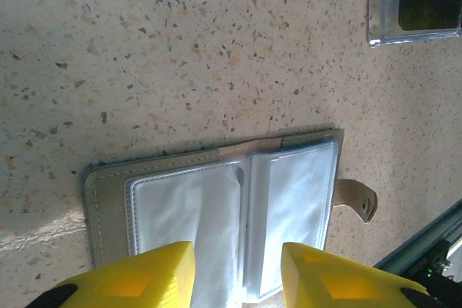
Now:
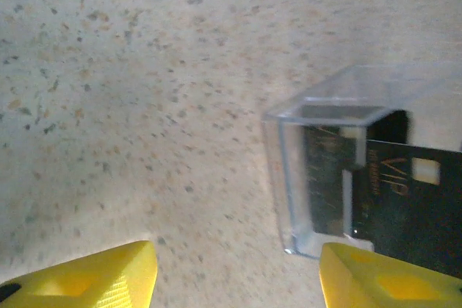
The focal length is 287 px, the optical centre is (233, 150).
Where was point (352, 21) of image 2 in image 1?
out of view
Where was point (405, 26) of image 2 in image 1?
out of view
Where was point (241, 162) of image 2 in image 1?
out of view
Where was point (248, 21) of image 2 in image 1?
out of view
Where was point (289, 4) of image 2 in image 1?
out of view
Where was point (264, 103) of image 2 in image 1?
out of view
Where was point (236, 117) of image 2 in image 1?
out of view
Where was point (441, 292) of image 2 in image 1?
on the gripper
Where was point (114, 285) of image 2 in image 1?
on the gripper
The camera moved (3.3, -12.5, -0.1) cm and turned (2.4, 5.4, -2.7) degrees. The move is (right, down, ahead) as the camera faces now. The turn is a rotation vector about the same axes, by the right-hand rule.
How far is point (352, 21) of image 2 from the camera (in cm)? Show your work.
Match in image 1: out of view, so can't triangulate
Estimated depth ~ 18.5 cm
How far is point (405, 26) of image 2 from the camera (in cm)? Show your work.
Match in image 1: out of view, so can't triangulate
Estimated depth ~ 23.7 cm
